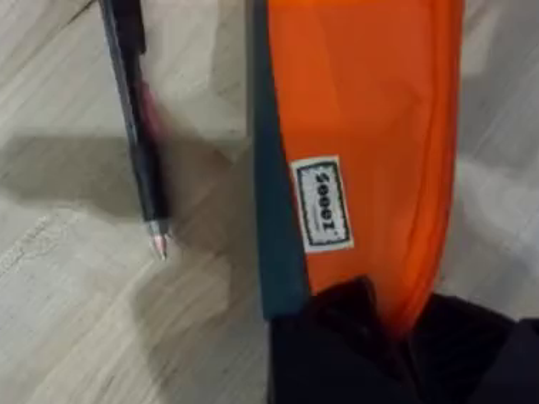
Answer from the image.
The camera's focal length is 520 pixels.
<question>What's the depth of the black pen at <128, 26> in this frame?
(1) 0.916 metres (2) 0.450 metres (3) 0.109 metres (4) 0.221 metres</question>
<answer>4</answer>
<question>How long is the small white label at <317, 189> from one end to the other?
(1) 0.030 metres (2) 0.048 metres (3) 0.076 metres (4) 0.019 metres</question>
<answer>1</answer>
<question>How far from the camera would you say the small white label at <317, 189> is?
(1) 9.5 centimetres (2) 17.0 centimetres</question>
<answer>2</answer>
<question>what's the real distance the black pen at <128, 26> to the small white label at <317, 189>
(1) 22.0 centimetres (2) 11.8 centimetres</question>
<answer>2</answer>
